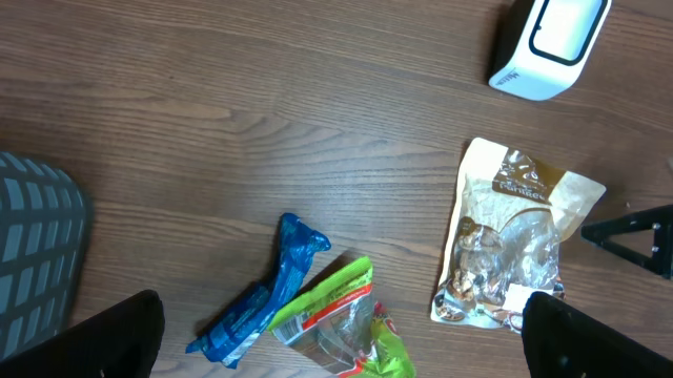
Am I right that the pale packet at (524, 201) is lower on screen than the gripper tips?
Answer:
no
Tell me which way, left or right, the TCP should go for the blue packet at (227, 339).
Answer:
left
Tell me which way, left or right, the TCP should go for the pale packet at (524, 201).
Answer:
right
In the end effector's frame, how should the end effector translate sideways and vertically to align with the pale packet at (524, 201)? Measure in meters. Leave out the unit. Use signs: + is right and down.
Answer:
0.246, 0.139
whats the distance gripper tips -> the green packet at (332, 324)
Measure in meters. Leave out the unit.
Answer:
0.272
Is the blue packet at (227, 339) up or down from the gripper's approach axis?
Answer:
down
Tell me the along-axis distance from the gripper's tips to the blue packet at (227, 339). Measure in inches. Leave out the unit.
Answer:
6.7
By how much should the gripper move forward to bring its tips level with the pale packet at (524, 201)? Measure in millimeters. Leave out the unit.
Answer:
328
